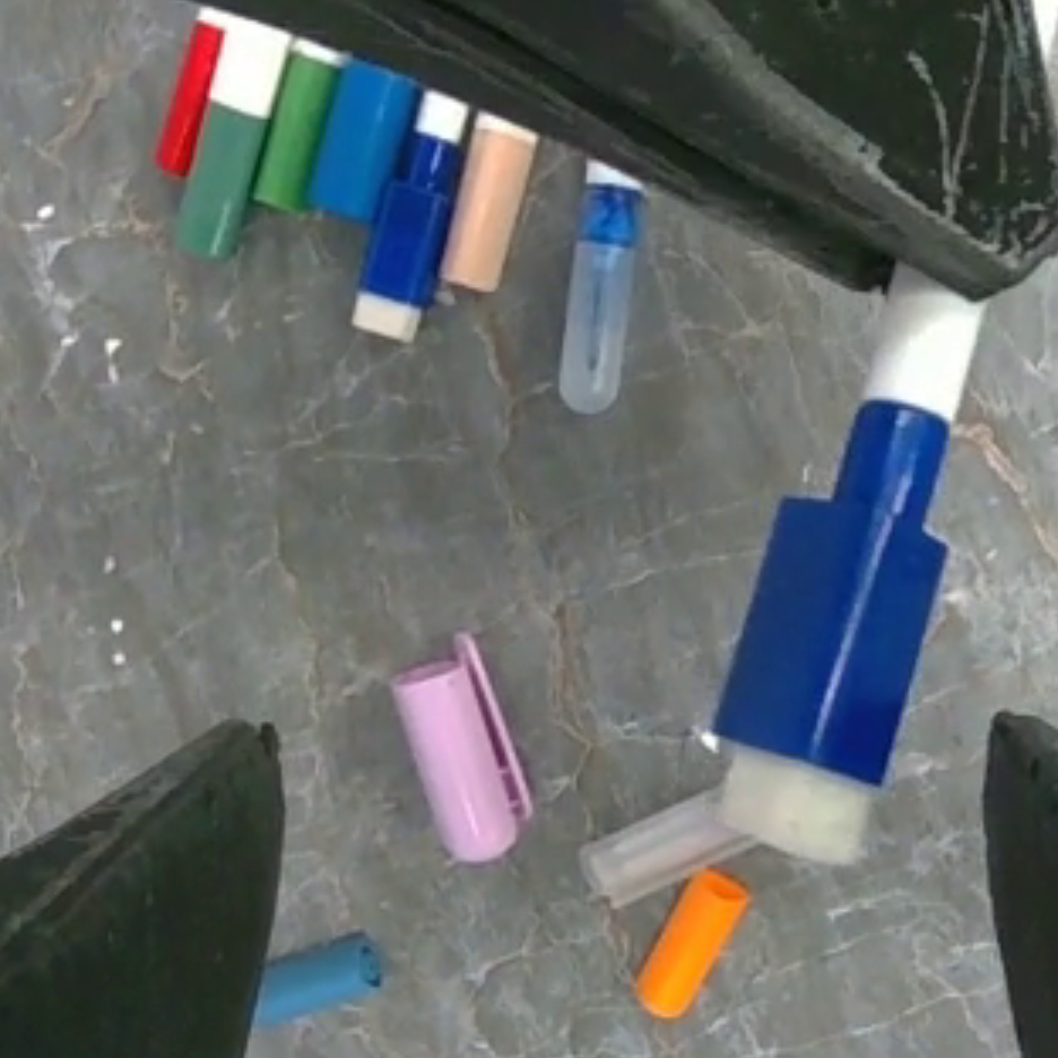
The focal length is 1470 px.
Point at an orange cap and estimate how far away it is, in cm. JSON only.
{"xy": [710, 910], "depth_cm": 30.3}
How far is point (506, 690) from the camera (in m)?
0.310
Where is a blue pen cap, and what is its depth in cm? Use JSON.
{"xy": [367, 113], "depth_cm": 28.5}
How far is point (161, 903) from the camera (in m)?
0.110
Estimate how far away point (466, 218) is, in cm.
28.8
